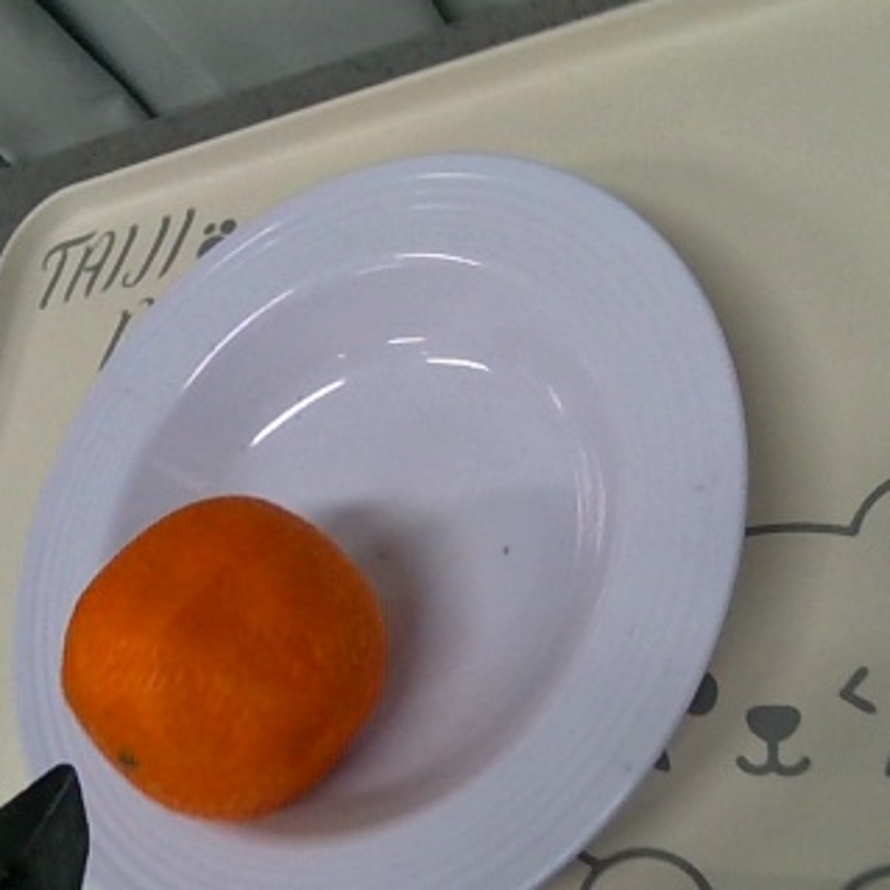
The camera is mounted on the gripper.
The 3D distance between the plate located at (456,358) and the orange located at (224,643) comes to thirteen centimetres.
Side to side, the width of the orange is about seven centimetres.
Depth-wise, of the plate located at (456,358) and the orange, the nearer is the orange.
